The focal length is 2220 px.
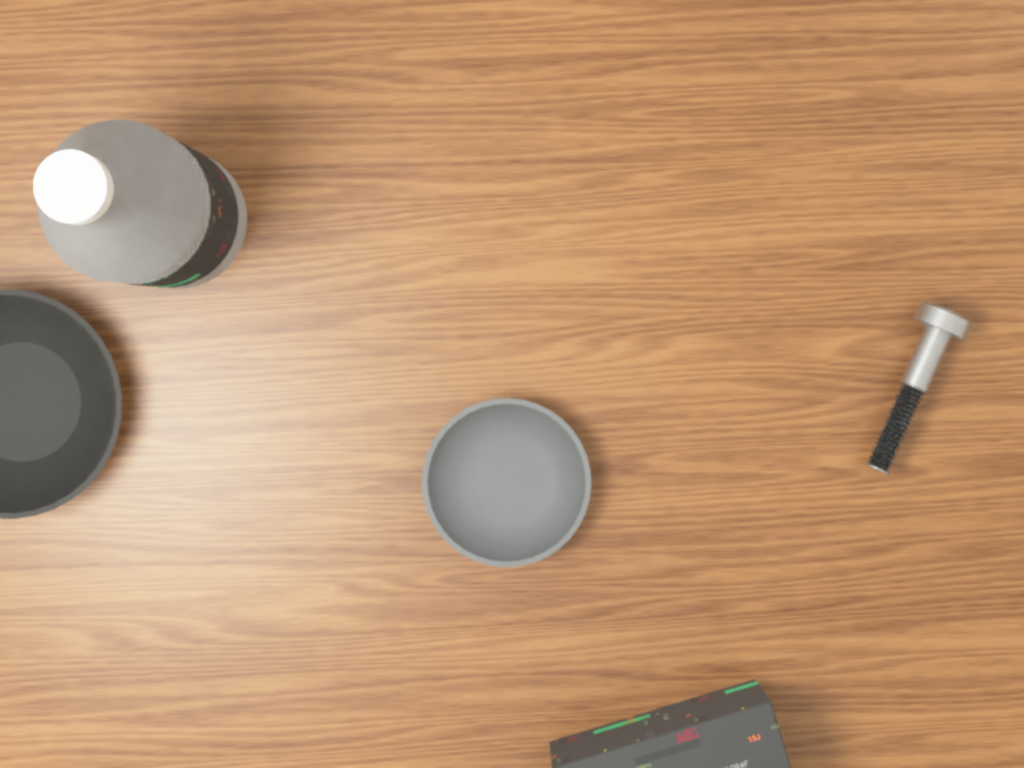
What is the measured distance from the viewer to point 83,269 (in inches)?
40.49

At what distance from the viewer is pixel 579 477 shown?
1208 mm

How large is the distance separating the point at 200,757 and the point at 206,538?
0.398ft

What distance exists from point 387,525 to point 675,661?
17.6cm

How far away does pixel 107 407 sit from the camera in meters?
1.20

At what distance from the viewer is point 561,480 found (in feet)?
4.00

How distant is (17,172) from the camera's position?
3.998 feet

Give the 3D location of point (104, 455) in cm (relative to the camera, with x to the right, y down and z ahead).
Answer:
(-21.7, 3.8, 118.4)

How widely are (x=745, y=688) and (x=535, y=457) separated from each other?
17.0cm

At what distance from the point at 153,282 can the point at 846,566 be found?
0.41m

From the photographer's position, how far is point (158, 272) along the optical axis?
1034 mm

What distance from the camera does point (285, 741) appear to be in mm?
1228

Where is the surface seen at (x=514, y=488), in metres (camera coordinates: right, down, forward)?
(0.001, 0.057, 1.220)

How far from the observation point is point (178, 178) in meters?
1.02

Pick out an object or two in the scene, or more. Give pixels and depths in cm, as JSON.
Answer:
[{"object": "bowl", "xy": [506, 482], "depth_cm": 122.0}, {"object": "bottle", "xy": [139, 207], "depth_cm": 98.8}]
